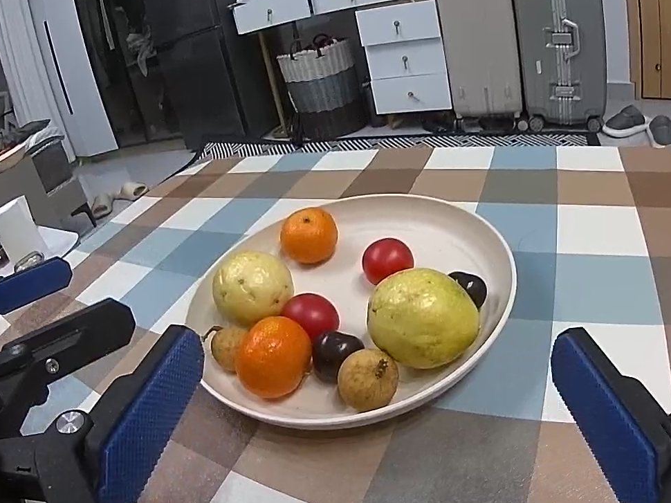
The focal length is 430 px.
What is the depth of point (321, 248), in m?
0.292
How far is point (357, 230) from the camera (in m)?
0.324
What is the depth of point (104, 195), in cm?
208.1
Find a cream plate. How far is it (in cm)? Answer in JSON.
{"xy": [447, 237], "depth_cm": 29.2}
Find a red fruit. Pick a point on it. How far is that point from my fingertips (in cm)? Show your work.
Where the fingertips would meet: at (380, 331), depth ≈ 12.9 cm
Red fruit: at (386, 256), depth ≈ 25.4 cm
Forward = object depth - fingertip depth = 25.4 - 12.9 = 12.5 cm
Right of the fingertips ≈ 0.4 cm
Down from the fingertips ≈ -1.2 cm
Straight-line distance = √(forward² + right² + down²) = √(12.5² + 0.4² + (-1.2)²) = 12.6 cm
